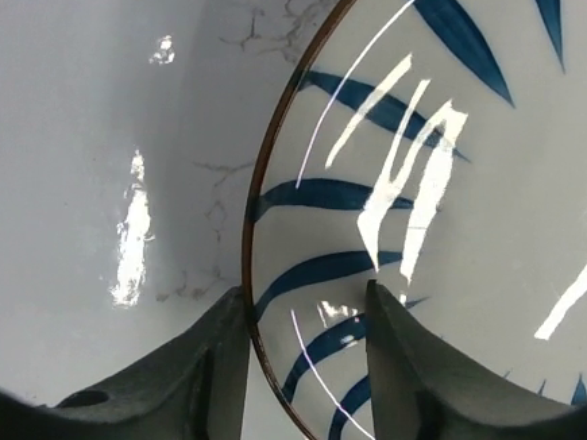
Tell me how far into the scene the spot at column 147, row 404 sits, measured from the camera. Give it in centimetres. 7.1
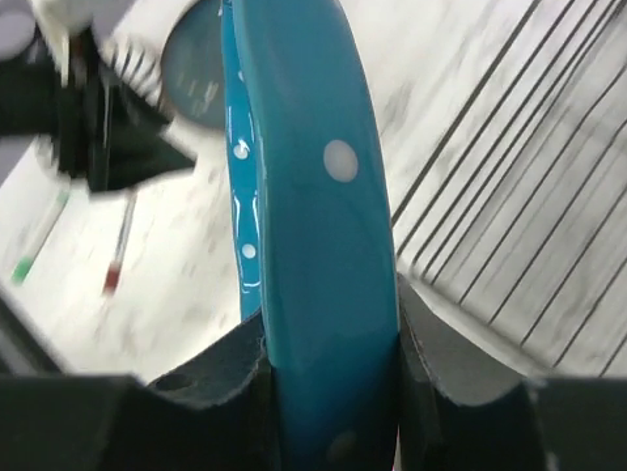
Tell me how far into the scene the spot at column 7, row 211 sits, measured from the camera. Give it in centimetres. 72.1
